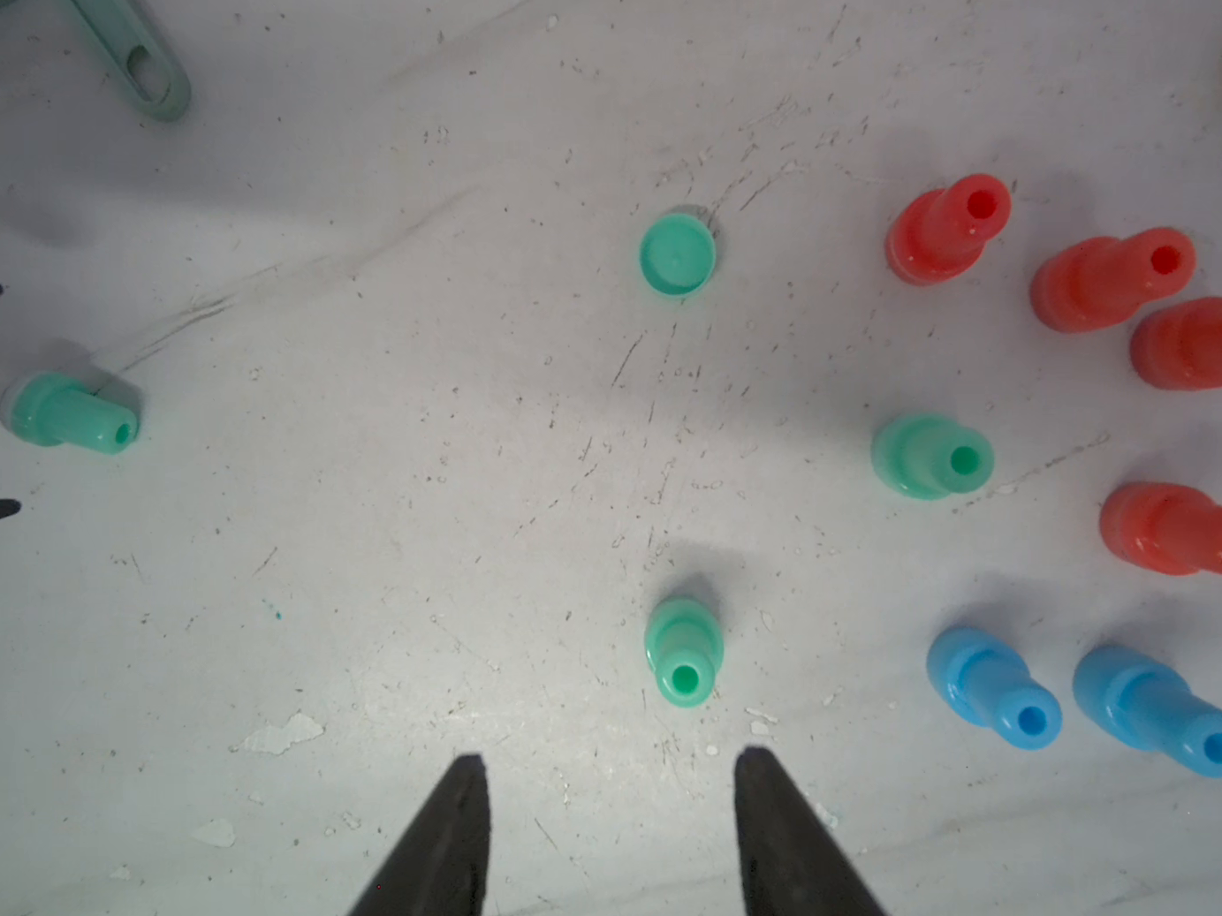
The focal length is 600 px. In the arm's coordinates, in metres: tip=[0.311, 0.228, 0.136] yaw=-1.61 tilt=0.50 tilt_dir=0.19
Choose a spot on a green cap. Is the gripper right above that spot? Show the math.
Green cap: pixel (679, 250)
Spot straight below the gripper: (650, 603)
Gap right in the picture ≈ 0.009 m
Gap up in the picture ≈ 0.116 m
Picture right, in the arm's axes = (cos(yaw), sin(yaw)) = (cos(-1.61), sin(-1.61)) = (-0.039, -0.999)
Picture up, in the arm's axes = (-sin(yaw), cos(yaw)) = (0.999, -0.039)
Move = gap right · picture right + gap up · picture up = 0.009 · (-0.039, -0.999) + 0.116 · (0.999, -0.039) = (0.116, -0.014) m
New position = tip + move = (0.311, 0.228) + (0.116, -0.014) = (0.427, 0.214) m
Distance to move = √(0.116² + (-0.014)²) = 0.117 m
Lined up (within 0.02 m)? 0.117 ≥ 0.02, so no
